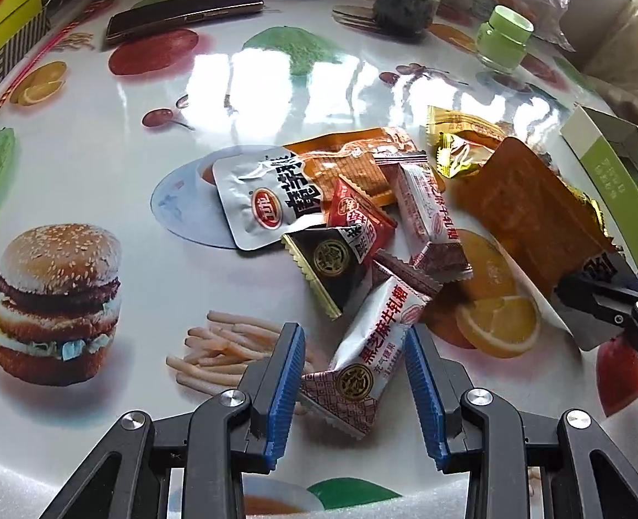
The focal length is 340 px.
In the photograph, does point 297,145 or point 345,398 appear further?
point 297,145

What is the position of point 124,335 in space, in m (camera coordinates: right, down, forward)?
(-0.085, 0.033, 0.127)

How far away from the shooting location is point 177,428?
74 millimetres

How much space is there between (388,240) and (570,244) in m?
0.094

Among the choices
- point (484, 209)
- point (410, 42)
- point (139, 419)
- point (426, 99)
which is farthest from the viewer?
point (410, 42)

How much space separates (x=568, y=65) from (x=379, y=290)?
0.539m

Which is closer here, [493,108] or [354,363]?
[354,363]

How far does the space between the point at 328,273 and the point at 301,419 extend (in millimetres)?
59

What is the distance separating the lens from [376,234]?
144mm

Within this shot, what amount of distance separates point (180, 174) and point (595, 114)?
1.171ft

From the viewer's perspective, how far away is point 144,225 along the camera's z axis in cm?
15.1

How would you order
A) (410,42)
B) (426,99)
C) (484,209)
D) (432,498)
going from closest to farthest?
(432,498) < (484,209) < (426,99) < (410,42)

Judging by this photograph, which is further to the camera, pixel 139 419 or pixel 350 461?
pixel 350 461

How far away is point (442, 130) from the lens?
0.195 meters

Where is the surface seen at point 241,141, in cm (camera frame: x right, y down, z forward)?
(-4.5, -6.7, 18.3)

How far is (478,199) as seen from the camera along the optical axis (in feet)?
0.564

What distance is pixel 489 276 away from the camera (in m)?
0.161

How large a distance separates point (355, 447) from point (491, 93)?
300 millimetres

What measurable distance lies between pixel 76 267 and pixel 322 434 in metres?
0.136

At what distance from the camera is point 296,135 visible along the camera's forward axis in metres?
0.191

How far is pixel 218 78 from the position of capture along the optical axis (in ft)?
0.691

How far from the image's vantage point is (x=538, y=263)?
0.500 feet

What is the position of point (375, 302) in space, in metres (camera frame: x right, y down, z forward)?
(0.021, 0.016, 0.127)
